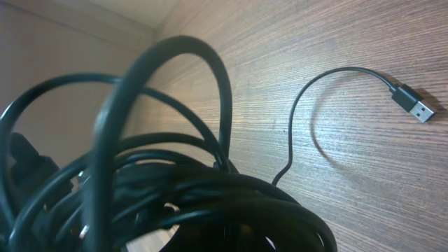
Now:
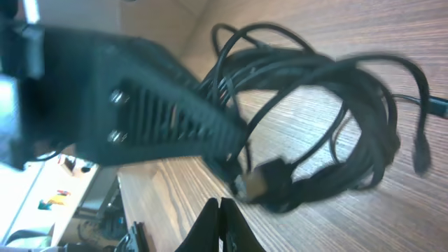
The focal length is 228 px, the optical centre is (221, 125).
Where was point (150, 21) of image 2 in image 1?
[103, 72]
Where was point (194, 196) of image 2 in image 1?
hidden
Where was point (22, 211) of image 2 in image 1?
out of view
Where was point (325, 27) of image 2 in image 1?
[247, 32]
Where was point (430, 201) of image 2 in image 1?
[361, 159]
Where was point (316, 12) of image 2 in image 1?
[237, 20]
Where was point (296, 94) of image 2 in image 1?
[241, 99]
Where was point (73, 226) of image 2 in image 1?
out of view
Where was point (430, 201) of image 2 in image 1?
[362, 159]
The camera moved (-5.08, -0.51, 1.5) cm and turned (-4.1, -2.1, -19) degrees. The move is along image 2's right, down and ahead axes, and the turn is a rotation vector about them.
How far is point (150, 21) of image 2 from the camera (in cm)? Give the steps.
Same point in image 1: (103, 72)
Lens distortion: small
Corrected for the turn = (103, 72) rotated by (4.1, 2.1, 19) degrees = (137, 21)
Disparity in x = 137 - 150 = -13 px
Pixels from centre = 137 - 221 = -84 px
Depth = (focal length * move right - pixels from centre * move ahead) / disparity = (228 * (-5.08) - (-84) * 1.5) / (-13) = (-1158.24 - (-126)) / (-13) = -1032.24 / (-13) = 79.4 cm
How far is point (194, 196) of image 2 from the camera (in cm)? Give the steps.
Same point in image 1: hidden, so can't triangulate
Depth ~ 42.2 cm
